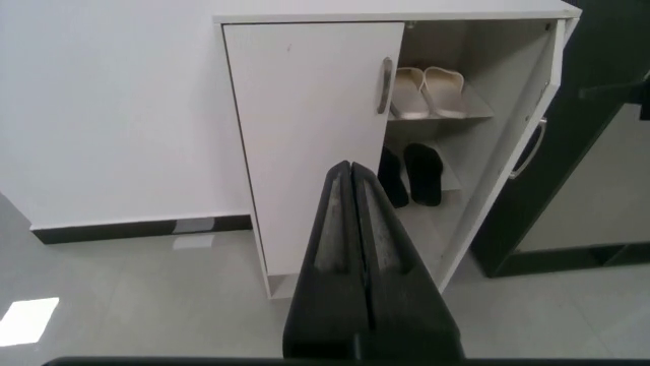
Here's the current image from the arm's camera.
In three-dimensional space, how far apart are the cabinet near (306, 112) and the spot at (528, 235)? Answer in millimetres. Roughly is fine. The estimated distance from the spot at (528, 235) to the cabinet near (306, 112) is 842 millimeters.
Check whether the distance from the camera to the spot at (633, 185) is below 500 millimeters. no
Which is the far one, the cabinet near (306, 112) or the spot at (80, 260)? Of the pair the cabinet near (306, 112) and the spot at (80, 260), the one farther out is the spot at (80, 260).
